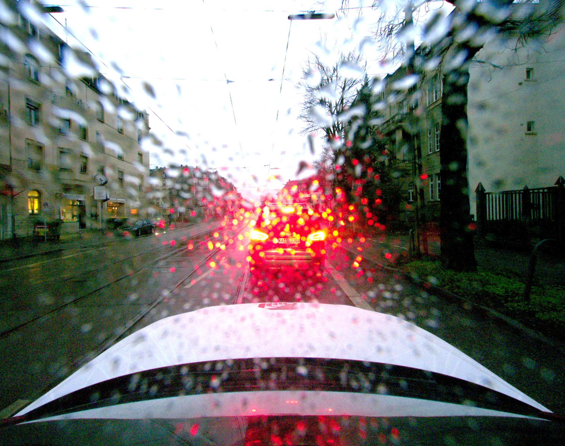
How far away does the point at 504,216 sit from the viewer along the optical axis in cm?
929

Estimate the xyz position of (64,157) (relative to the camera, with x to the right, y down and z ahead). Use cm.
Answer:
(-1902, -565, 2005)

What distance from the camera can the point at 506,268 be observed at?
5.36 metres

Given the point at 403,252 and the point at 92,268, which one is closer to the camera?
the point at 92,268

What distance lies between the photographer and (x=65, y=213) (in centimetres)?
2067

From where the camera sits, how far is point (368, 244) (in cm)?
1155

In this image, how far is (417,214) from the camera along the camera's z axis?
22.3 ft

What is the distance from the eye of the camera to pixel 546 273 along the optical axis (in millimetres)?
5498

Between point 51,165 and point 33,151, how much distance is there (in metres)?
1.59

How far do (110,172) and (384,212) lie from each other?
97.5 ft

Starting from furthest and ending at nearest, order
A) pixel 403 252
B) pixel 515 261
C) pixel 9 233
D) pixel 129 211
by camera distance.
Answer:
pixel 129 211 > pixel 9 233 > pixel 403 252 > pixel 515 261

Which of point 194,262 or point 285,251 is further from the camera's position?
point 194,262

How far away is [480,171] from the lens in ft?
57.4

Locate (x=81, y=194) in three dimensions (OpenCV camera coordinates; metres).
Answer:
(-19.60, -2.80, 22.53)

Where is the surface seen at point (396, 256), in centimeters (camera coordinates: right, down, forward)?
(367, 105, 788)

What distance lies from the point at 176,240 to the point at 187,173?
45942mm

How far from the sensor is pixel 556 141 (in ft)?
55.2

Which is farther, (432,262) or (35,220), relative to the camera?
(35,220)

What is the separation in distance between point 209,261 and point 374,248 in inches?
268

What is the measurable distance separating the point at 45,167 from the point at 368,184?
26028 mm

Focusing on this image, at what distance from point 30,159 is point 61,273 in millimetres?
18780

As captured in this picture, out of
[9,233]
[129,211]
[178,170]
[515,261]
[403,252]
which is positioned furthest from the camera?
[178,170]

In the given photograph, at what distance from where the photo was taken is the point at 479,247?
915 centimetres
